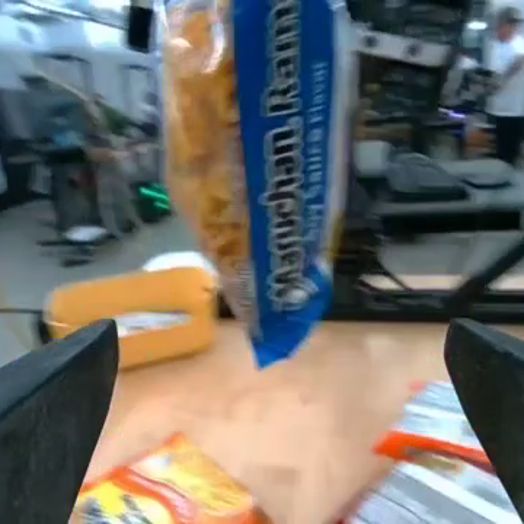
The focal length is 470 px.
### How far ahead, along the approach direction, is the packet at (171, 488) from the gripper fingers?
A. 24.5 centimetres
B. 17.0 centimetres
B

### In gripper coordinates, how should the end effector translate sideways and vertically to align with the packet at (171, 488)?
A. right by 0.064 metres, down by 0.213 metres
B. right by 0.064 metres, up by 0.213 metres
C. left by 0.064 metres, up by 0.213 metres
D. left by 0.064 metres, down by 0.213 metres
D

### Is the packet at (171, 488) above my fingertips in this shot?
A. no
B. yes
A

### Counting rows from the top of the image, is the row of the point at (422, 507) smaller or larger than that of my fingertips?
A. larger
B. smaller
A

